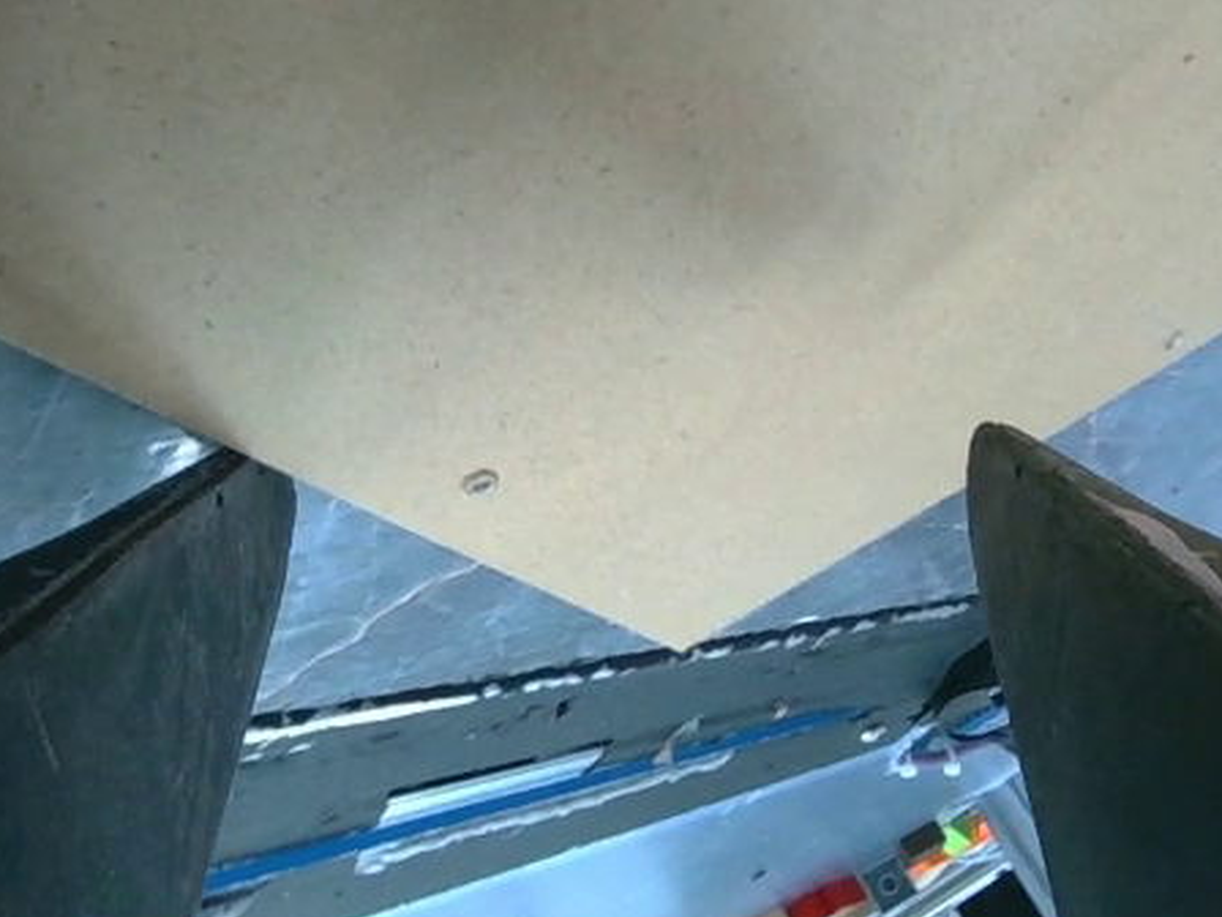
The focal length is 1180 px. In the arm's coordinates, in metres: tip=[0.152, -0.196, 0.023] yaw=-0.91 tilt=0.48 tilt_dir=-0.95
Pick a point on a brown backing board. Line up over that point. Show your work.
Brown backing board: pixel (620, 77)
Where the gripper would land: (566, 365)
Gap right in the picture ~ 0.008 m
Gap up in the picture ~ 0.048 m
Picture right, in the arm's axes = (cos(yaw), sin(yaw)) = (cos(-0.91), sin(-0.91)) = (0.614, -0.790)
Picture up, in the arm's axes = (-sin(yaw), cos(yaw)) = (0.790, 0.614)
Move = gap right * picture right + gap up * picture up = 0.008 * (0.614, -0.790) + 0.048 * (0.790, 0.614) = (0.043, 0.023) m
New position = tip + move = (0.152, -0.196) + (0.043, 0.023) = (0.195, -0.173) m
Length of the move = sqrt(0.043**2 + 0.023**2) = 0.049 m
Already lined up (within 0.02 m)? 0.049 >= 0.02, so no
